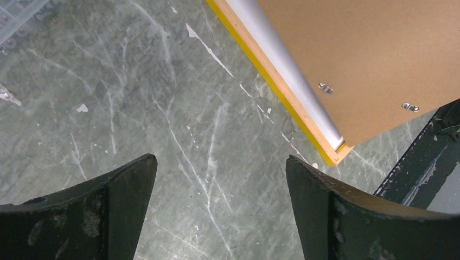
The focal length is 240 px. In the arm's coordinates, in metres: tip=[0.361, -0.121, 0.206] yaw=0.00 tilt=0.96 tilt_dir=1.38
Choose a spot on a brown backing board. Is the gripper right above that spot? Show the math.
Brown backing board: at (372, 47)
Where the gripper would land: (189, 149)
Offset right in the image: about 0.212 m
Offset up in the image: about 0.130 m
Image right, in the arm's axes = (cos(yaw), sin(yaw)) = (cos(0.00), sin(0.00)) = (1.000, 0.000)
Image up, in the arm's axes = (-sin(yaw), cos(yaw)) = (0.000, 1.000)
Move = offset right * image right + offset up * image up = 0.212 * (1.000, 0.000) + 0.130 * (0.000, 1.000) = (0.212, 0.130) m
Goal = tip + move = (0.361, -0.121) + (0.212, 0.130) = (0.573, 0.009) m
Length of the move = sqrt(0.212^2 + 0.130^2) = 0.249 m
Lined up (within 0.02 m)? 0.249 >= 0.02, so no
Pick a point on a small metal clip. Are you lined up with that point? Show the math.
Small metal clip: at (323, 86)
Where the gripper would land: (189, 149)
Offset right in the image: about 0.191 m
Offset up in the image: about 0.095 m
Image right, in the arm's axes = (cos(yaw), sin(yaw)) = (cos(0.00), sin(0.00)) = (1.000, 0.000)
Image up, in the arm's axes = (-sin(yaw), cos(yaw)) = (0.000, 1.000)
Move = offset right * image right + offset up * image up = 0.191 * (1.000, 0.000) + 0.095 * (0.000, 1.000) = (0.191, 0.095) m
Goal = tip + move = (0.361, -0.121) + (0.191, 0.095) = (0.552, -0.026) m
Length of the move = sqrt(0.191^2 + 0.095^2) = 0.213 m
Lined up (within 0.02 m)? 0.213 >= 0.02, so no
